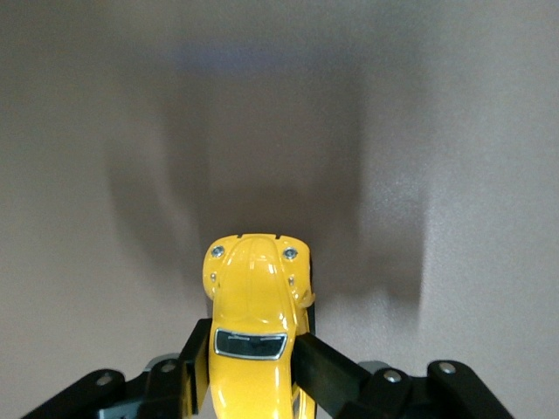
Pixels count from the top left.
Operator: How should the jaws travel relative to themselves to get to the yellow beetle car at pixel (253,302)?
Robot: left: 0 millimetres, up: 28 millimetres and back: 30 millimetres
